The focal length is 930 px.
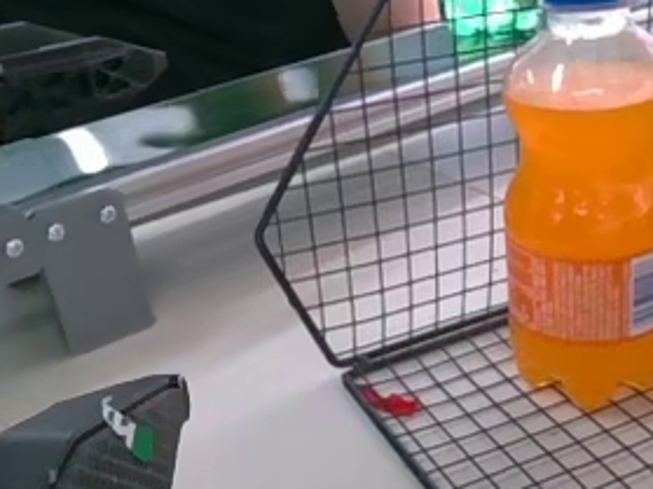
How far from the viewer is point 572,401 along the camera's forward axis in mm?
339

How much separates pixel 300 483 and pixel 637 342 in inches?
5.14

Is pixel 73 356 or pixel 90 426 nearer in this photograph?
pixel 90 426

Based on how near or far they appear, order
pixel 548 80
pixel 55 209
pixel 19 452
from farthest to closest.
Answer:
pixel 55 209, pixel 548 80, pixel 19 452

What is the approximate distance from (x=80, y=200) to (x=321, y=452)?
161mm

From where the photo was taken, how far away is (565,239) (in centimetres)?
31.2

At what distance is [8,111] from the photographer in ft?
1.305

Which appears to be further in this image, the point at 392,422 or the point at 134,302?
the point at 134,302

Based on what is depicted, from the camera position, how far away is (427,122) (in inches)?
20.51

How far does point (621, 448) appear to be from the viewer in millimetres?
312

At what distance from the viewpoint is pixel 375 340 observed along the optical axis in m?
0.404

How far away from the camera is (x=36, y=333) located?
457 mm

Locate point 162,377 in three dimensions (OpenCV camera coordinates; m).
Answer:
(-0.016, 0.013, 0.094)

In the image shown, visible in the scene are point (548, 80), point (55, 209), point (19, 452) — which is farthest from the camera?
point (55, 209)

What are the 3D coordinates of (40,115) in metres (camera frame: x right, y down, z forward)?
(-0.119, -0.053, 0.411)

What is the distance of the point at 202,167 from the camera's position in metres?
0.452

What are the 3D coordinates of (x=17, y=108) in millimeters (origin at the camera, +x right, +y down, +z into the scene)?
(-126, -55, 401)

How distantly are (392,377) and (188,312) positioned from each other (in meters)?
0.126

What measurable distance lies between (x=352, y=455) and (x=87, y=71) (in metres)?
0.203

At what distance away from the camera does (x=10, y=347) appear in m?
0.449

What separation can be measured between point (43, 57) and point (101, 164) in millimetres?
62

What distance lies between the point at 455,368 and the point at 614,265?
0.305ft

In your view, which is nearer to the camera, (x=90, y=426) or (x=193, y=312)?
(x=90, y=426)
